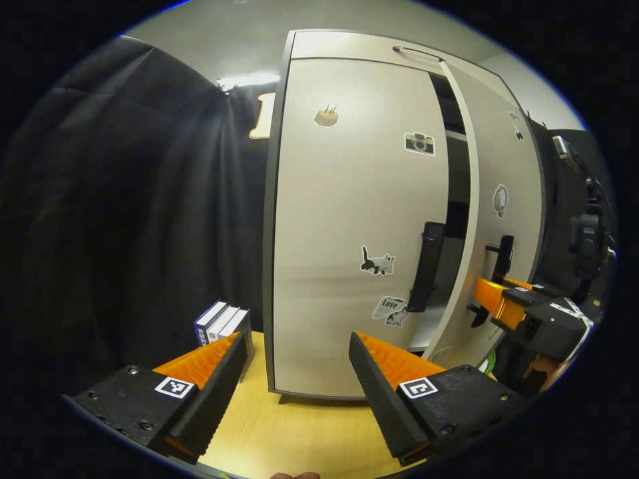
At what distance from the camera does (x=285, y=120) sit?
274 mm

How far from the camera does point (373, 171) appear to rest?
277mm

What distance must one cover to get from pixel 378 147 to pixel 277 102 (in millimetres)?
177

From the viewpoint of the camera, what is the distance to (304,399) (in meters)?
0.451

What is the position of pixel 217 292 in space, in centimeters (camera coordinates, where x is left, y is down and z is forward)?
(50.1, 30.0, 93.6)

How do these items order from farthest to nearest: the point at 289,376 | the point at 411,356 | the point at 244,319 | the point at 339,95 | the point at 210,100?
the point at 210,100
the point at 244,319
the point at 289,376
the point at 339,95
the point at 411,356

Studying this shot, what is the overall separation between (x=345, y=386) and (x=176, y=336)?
29.54 inches

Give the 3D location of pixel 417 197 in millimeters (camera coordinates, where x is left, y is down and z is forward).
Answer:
(-141, -68, 276)

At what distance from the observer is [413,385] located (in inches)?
2.51

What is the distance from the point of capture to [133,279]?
505 mm

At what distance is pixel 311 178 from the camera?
287 millimetres

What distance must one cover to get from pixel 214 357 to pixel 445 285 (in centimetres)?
67.1

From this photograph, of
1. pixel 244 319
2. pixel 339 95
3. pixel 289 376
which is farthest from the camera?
pixel 244 319

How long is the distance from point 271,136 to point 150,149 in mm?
573

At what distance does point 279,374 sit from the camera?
0.378 meters

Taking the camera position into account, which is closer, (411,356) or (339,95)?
(411,356)

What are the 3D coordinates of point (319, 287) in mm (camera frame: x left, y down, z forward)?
(0, 82, 315)

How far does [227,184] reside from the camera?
0.885m

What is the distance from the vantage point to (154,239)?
0.598m

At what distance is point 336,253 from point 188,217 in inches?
28.83

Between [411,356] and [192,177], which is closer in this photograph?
[411,356]

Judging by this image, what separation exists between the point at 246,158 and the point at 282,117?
68.6cm

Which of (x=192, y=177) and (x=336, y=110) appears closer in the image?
(x=336, y=110)
